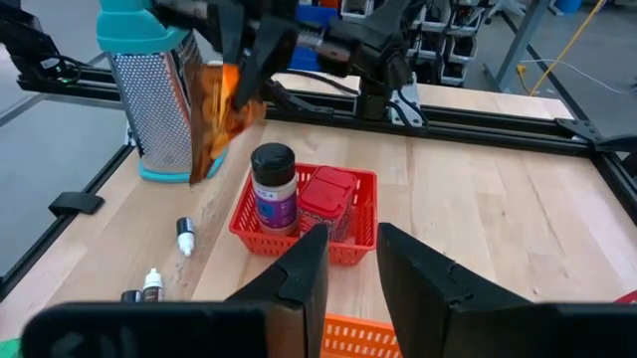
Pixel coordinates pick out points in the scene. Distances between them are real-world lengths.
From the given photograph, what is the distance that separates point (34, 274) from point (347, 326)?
1.116ft

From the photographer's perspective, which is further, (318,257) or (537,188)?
(537,188)

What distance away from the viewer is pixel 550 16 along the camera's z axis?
360.2 centimetres

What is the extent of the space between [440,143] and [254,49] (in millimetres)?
380

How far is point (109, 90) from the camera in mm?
574

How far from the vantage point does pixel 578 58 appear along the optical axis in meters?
2.866

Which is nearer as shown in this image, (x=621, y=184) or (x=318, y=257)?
(x=318, y=257)

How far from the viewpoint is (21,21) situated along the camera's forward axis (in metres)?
0.512

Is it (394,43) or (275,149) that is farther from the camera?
(394,43)

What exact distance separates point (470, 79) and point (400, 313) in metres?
2.932

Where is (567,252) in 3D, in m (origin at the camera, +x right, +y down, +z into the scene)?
(0.306, 0.087, 0.393)

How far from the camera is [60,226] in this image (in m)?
0.391

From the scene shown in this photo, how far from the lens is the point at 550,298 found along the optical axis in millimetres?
350

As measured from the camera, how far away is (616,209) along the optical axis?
446 millimetres

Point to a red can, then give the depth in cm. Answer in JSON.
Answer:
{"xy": [325, 194], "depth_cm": 33.0}

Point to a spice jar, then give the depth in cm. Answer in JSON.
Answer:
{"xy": [273, 184], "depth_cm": 30.8}

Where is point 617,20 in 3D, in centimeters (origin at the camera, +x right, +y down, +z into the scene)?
(333.2, -180.5, 358.9)

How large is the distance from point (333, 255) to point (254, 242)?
0.085 metres

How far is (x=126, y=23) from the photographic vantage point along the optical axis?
316mm
